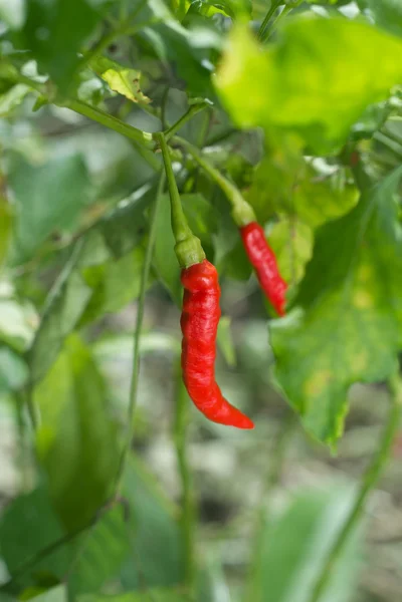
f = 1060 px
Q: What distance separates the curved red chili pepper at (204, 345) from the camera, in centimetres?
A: 23.7 centimetres
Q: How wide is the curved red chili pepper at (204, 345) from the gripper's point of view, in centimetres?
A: 0.7 centimetres
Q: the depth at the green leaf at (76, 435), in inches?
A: 14.9 inches
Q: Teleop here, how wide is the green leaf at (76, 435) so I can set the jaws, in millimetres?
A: 27 millimetres
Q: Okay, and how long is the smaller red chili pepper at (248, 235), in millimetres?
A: 50 millimetres
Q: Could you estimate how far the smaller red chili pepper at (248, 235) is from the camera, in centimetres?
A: 26.0 centimetres
